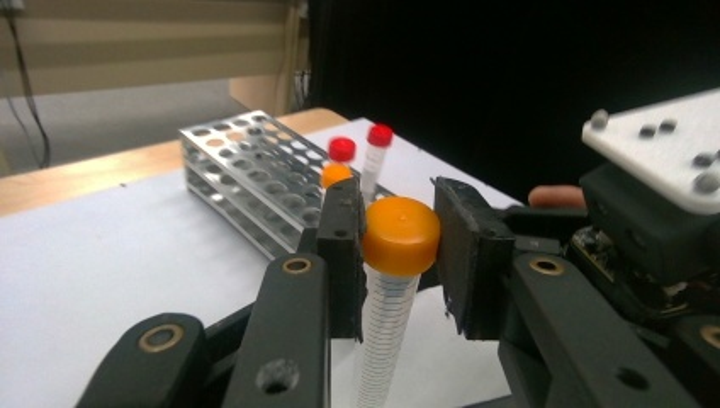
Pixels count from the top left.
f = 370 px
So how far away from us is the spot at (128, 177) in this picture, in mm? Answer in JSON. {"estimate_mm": 439}
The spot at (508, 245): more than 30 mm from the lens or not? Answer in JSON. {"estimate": true}
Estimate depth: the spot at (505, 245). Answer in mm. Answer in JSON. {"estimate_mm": 76}
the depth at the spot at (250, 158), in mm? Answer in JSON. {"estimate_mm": 349}
